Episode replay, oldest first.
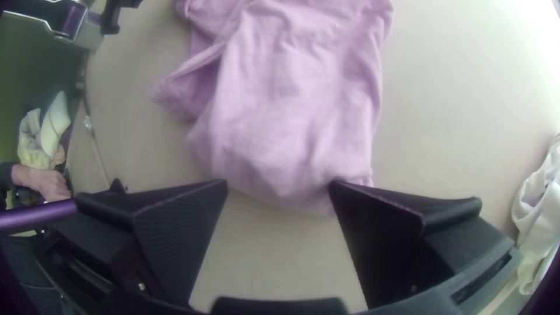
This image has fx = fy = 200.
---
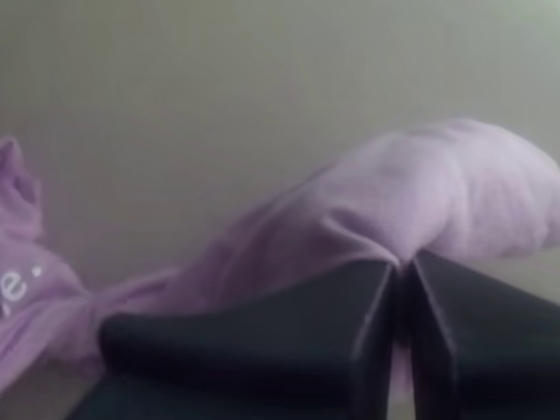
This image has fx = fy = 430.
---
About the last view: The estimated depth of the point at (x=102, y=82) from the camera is 333 mm.
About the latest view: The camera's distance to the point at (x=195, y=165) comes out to 291 mm.
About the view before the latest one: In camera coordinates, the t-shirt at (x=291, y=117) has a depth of 118 mm.
